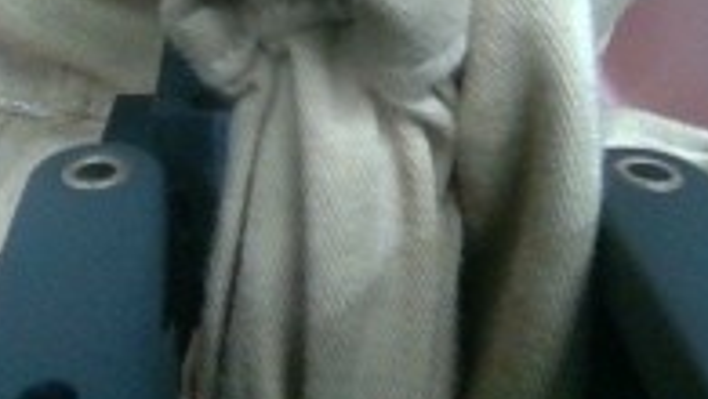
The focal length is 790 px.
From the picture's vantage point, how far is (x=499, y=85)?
0.237ft

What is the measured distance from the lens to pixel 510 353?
0.254 ft

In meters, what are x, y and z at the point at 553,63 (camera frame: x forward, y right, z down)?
(0.071, 0.018, -0.012)

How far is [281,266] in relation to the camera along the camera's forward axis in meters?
0.07

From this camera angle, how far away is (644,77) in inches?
6.99

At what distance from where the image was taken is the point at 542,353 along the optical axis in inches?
3.05

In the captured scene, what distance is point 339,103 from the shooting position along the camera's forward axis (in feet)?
0.24

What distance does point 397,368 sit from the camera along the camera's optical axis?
76mm

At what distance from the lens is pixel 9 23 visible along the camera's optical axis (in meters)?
0.09

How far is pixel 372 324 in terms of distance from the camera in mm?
74
